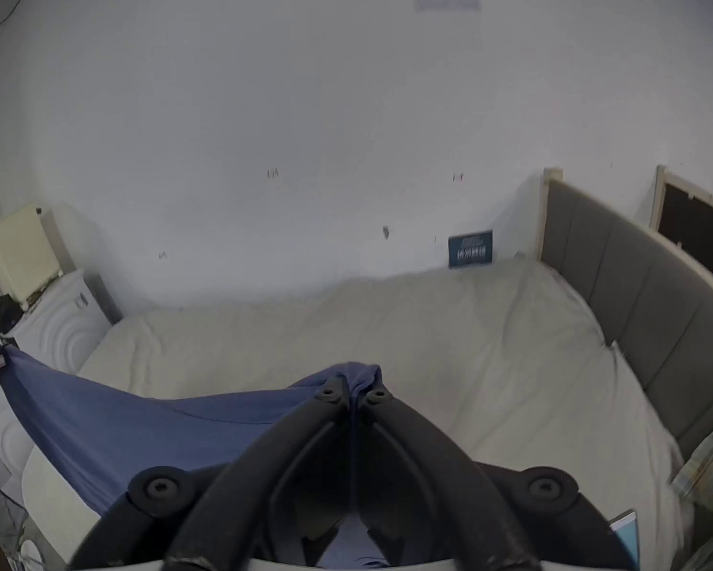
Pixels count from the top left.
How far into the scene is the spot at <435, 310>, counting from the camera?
79.6 centimetres.
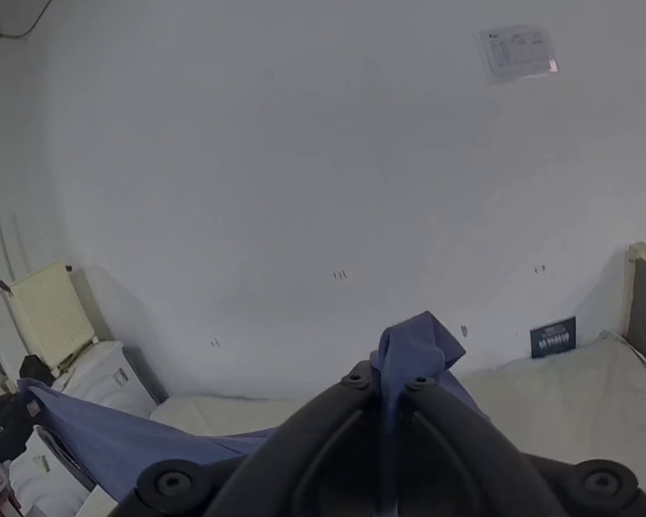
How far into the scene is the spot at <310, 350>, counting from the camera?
103.9 centimetres.
